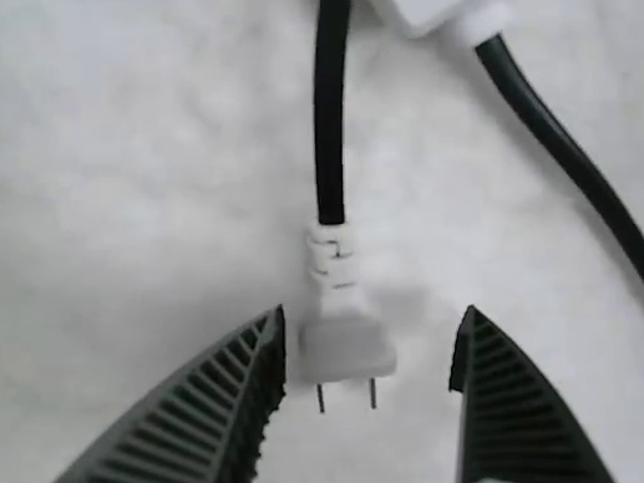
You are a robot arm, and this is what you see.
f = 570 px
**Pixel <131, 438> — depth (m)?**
Estimated at 0.091 meters.

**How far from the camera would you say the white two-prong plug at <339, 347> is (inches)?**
The camera is 5.5 inches from the white two-prong plug at <339, 347>.

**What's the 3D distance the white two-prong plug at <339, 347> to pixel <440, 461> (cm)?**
Roughly 6.3 centimeters in a straight line.

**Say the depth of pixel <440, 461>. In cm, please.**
The camera is 17.6 centimeters from pixel <440, 461>.

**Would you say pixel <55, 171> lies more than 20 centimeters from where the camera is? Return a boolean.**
False

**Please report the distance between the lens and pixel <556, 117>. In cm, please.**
Roughly 12.1 centimeters.

